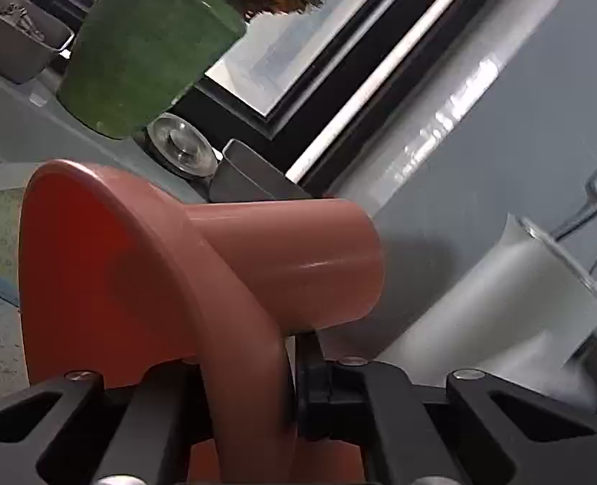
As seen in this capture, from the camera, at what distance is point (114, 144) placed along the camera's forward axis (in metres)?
0.443

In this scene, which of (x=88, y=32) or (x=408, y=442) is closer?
(x=408, y=442)

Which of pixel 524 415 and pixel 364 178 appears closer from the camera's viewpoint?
pixel 524 415

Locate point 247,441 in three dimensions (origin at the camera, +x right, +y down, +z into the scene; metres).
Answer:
(-0.009, 0.037, 0.096)

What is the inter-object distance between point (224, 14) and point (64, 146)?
0.170m

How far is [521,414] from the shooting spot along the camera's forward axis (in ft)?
0.271

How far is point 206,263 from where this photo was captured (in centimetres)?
11.2

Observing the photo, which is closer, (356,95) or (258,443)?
(258,443)

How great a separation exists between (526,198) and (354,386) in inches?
20.16

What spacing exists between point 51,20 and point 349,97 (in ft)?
1.153

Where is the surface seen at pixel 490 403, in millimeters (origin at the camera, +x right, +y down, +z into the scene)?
(32, 28, 84)

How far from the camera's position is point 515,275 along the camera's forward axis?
42.1cm

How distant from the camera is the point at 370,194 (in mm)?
541

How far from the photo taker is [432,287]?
572 millimetres

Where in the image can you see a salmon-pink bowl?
(120, 277)

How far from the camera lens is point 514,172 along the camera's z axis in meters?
0.528

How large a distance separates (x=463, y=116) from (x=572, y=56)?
144 millimetres

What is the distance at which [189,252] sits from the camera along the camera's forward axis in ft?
0.365
